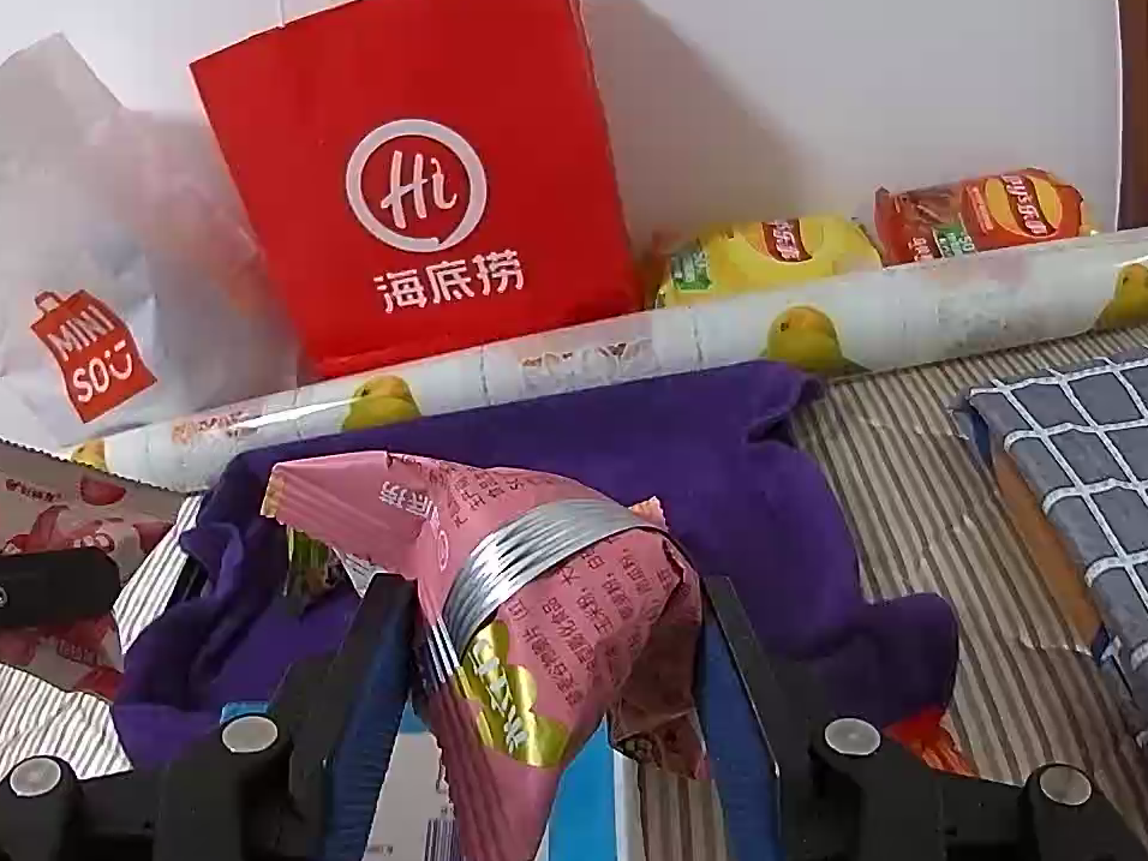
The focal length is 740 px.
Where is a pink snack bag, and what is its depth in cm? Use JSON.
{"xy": [560, 598], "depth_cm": 9.5}
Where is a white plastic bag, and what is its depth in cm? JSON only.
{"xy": [113, 290], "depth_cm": 42.2}
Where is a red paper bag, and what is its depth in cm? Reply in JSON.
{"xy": [413, 143], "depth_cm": 40.0}
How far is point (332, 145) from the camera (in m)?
0.402
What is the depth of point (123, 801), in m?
0.067
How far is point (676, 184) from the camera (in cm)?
54.2
